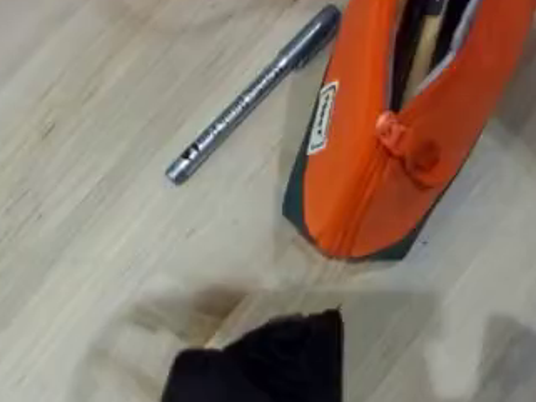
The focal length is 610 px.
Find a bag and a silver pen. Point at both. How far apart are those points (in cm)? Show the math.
Bag: pixel (389, 125), depth ≈ 26.6 cm
Silver pen: pixel (252, 97), depth ≈ 35.6 cm
Difference across the image ≈ 8.4 cm
Depth difference = 35.6 - 26.6 = 9.0 cm
Distance = sqrt(difference across the image^2 + depth difference^2) = sqrt(8.4^2 + 9.0^2) = 12.3 cm
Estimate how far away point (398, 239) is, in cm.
32.0
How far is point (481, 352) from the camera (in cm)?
35.5
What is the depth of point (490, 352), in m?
0.36
